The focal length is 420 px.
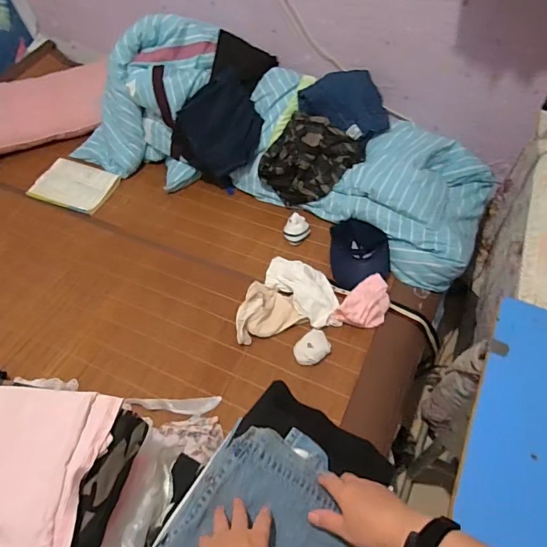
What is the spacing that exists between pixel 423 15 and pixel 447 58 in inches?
6.01

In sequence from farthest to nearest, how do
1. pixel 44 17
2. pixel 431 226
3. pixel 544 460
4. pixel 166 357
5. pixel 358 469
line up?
pixel 44 17, pixel 431 226, pixel 166 357, pixel 544 460, pixel 358 469

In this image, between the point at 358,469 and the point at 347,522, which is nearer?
the point at 347,522

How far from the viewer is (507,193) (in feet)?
4.58

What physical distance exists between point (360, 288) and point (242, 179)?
567mm

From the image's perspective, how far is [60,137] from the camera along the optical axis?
5.119 ft

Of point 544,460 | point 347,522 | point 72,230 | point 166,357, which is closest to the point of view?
point 347,522

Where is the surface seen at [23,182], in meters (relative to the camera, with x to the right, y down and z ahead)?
(-0.874, -0.319, 1.455)

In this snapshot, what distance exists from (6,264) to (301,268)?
2.997ft

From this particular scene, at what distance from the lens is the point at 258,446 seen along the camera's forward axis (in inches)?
22.32

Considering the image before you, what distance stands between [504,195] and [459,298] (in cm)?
40.1

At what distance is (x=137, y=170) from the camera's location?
1.49 metres

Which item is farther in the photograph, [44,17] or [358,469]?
[44,17]

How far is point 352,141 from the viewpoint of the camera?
50.51 inches

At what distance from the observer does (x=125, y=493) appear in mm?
777

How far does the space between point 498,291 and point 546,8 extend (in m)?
0.76

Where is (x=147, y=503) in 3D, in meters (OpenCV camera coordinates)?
(-0.231, 0.421, 0.761)

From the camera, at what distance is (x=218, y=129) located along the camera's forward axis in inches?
52.94

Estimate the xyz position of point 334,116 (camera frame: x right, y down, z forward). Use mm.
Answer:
(192, -492, 1301)

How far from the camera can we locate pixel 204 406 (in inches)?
38.24

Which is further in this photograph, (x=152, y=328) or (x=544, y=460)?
(x=152, y=328)

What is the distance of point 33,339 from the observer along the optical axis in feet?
3.66

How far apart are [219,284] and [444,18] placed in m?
1.01
